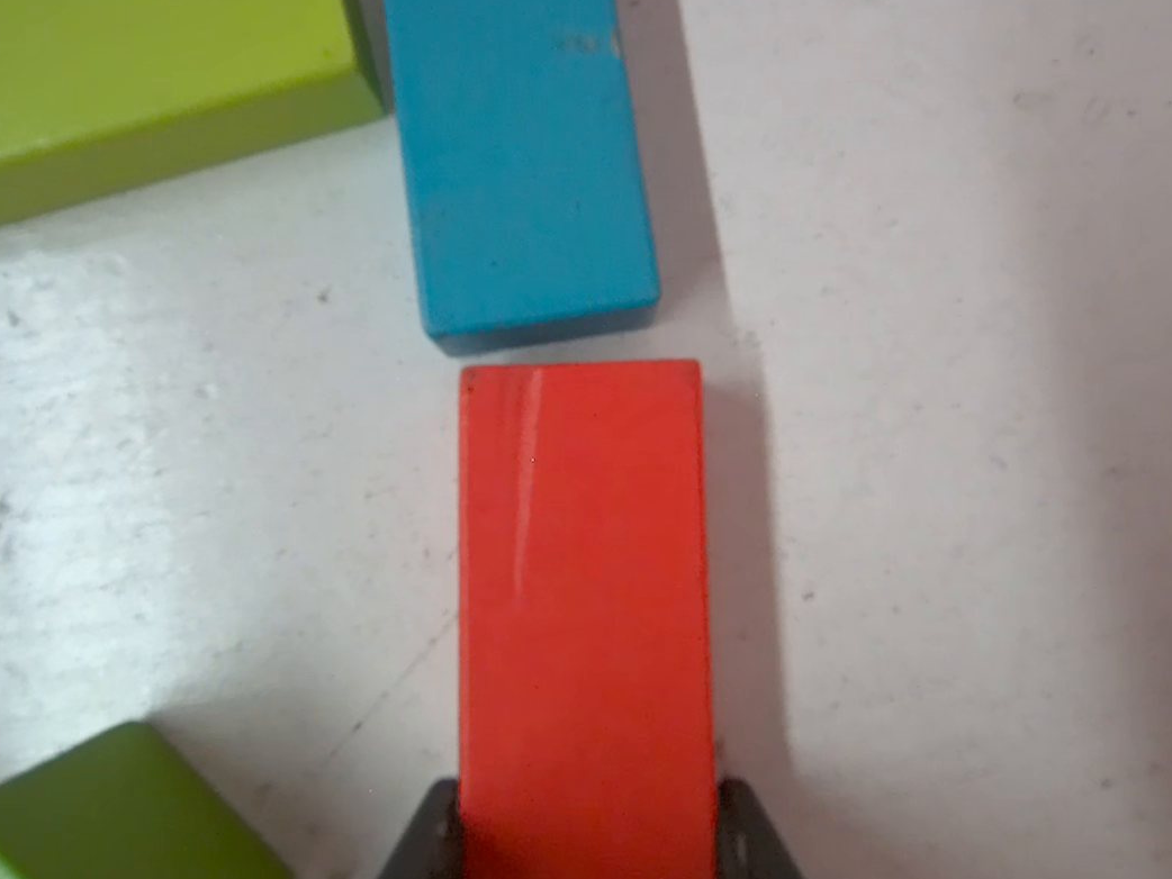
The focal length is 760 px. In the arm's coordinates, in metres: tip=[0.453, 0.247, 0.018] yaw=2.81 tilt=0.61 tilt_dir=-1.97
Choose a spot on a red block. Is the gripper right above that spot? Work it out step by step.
Red block: pixel (579, 606)
Going straight down, the gripper lands at: (606, 821)
Gap right in the picture ≈ -0.005 m
Gap up in the picture ≈ 0.026 m
Picture right, in the arm's axes = (cos(yaw), sin(yaw)) = (cos(2.81), sin(2.81)) = (-0.946, 0.326)
Picture up, in the arm's axes = (-sin(yaw), cos(yaw)) = (-0.326, -0.946)
Move = gap right * picture right + gap up * picture up = -0.005 * (-0.946, 0.326) + 0.026 * (-0.326, -0.946) = (-0.004, -0.026) m
Target = tip + move = (0.453, 0.247) + (-0.004, -0.026) = (0.449, 0.221) m
Distance to move = sqrt((-0.004)^2 + (-0.026)^2) = 0.026 m
Lined up (within 0.02 m)? 0.026 >= 0.02, so no
